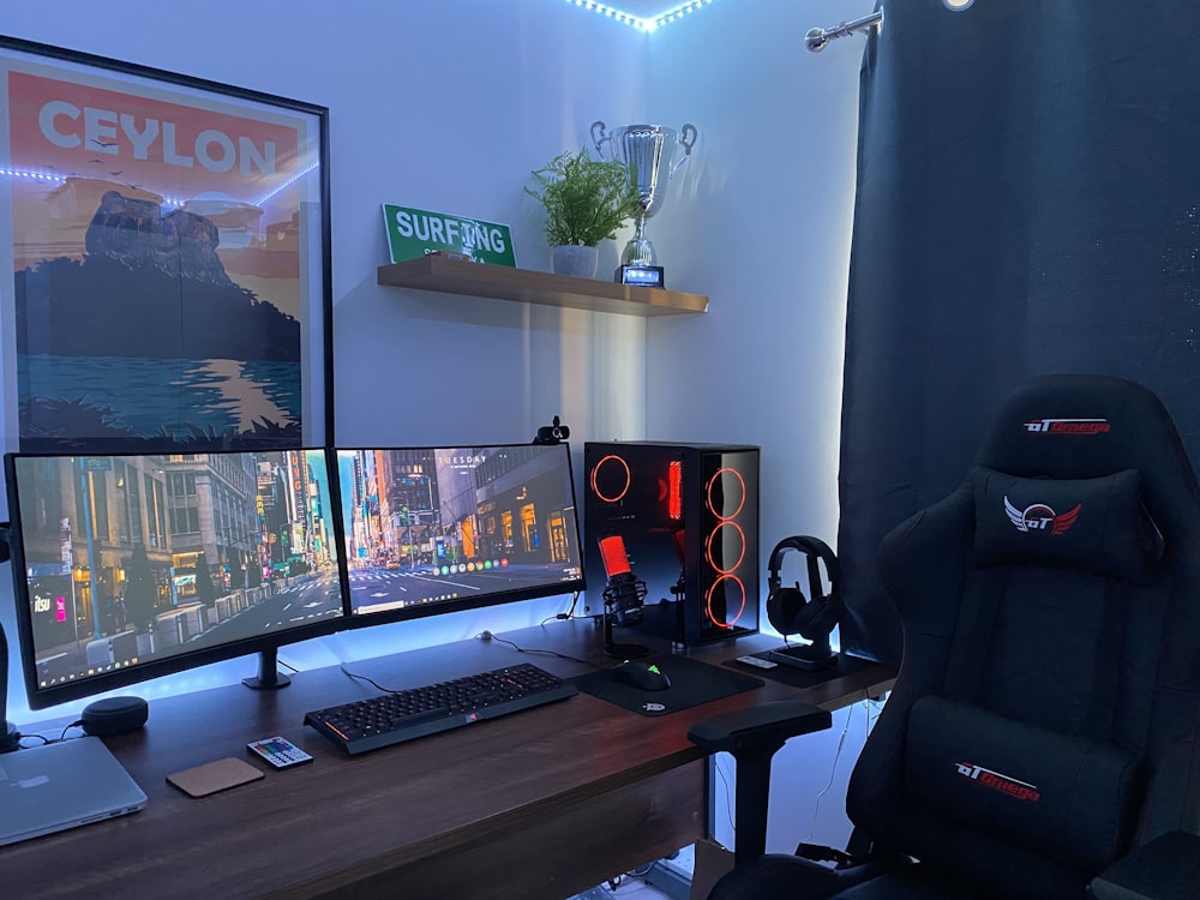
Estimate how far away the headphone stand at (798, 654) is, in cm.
177.0
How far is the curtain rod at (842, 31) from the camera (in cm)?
187.9
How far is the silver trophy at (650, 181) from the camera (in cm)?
223.6
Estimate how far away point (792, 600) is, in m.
1.82
